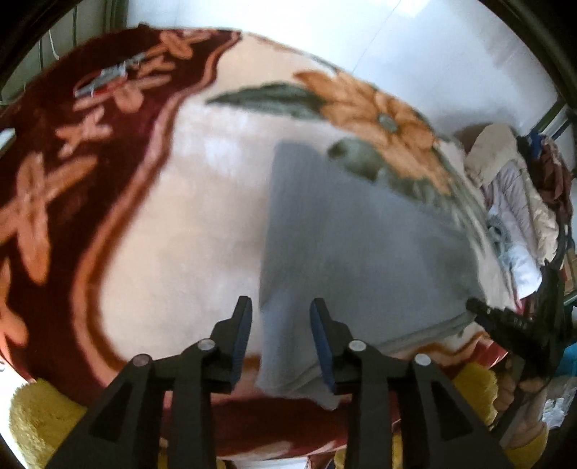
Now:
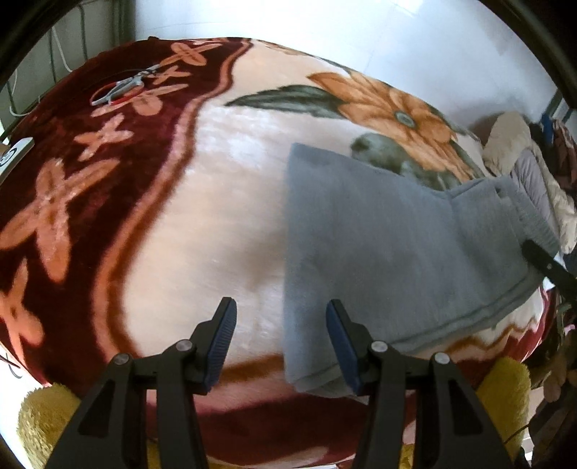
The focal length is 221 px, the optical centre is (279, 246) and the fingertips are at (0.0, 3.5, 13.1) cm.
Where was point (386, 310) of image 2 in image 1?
[358, 313]
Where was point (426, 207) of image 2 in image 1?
[398, 216]
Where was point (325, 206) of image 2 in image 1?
[303, 211]
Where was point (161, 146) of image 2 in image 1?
[138, 146]
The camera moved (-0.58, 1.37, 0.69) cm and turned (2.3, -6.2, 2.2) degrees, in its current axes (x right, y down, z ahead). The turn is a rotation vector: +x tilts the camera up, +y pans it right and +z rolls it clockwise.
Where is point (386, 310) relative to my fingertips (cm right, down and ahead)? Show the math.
Same point in image 1: (358, 313)
Lens distortion: too large to triangulate
Estimated depth ≈ 14.7 cm
Right of the camera ≈ 8.0 cm
Down from the camera ≈ 4.8 cm
From the fingertips = (right, down, depth) - fingertips = (8.0, 4.8, 14.7) - (0.0, 3.5, 13.1) = (8.0, 1.3, 1.6) cm
Between the fingers? no
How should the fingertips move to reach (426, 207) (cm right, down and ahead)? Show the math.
Same point in image 1: (398, 216)
Lens distortion: too large to triangulate
Estimated depth ≈ 20.7 cm
Right of the camera ≈ 16.7 cm
Down from the camera ≈ -4.4 cm
From the fingertips = (right, down, depth) - fingertips = (16.7, -4.4, 20.7) - (0.0, 3.5, 13.1) = (16.7, -7.9, 7.6) cm
Between the fingers? no
